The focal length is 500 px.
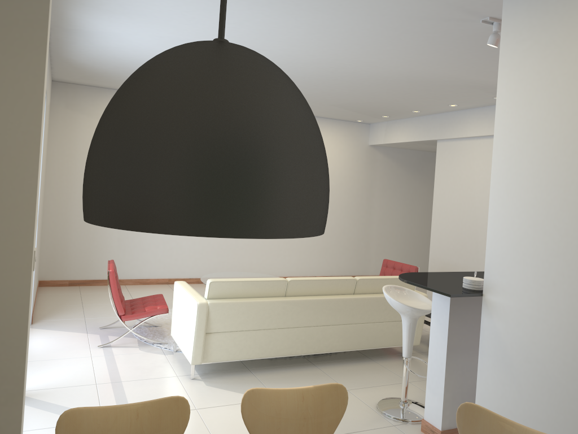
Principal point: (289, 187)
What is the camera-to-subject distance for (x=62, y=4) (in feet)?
13.6

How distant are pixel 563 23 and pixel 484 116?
484 centimetres

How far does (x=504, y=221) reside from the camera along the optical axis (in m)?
3.09

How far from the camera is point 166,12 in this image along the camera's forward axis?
4.18 metres

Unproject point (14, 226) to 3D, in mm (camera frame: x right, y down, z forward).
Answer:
(-1336, 192, 2431)

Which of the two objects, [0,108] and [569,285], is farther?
[569,285]

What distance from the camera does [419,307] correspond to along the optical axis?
163 inches

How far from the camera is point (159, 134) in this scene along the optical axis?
3.21 feet

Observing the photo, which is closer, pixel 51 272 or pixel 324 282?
pixel 324 282

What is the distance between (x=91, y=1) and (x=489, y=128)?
222 inches

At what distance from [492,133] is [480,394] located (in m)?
4.93

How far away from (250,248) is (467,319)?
579 centimetres

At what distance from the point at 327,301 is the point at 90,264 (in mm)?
4723

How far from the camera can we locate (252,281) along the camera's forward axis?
4649 mm

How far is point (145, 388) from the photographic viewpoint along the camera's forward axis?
169 inches

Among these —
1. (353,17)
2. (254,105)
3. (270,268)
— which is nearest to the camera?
(254,105)

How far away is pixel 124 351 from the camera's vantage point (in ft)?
16.9

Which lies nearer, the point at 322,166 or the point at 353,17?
the point at 322,166

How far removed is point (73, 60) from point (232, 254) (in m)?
4.30

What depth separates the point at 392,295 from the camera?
14.1 ft

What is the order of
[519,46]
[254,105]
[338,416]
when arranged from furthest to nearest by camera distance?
[519,46]
[338,416]
[254,105]

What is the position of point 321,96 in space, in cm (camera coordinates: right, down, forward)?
(49, -137, 756)

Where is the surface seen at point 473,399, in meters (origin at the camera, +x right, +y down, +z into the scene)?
(1.41, 1.61, 3.80)
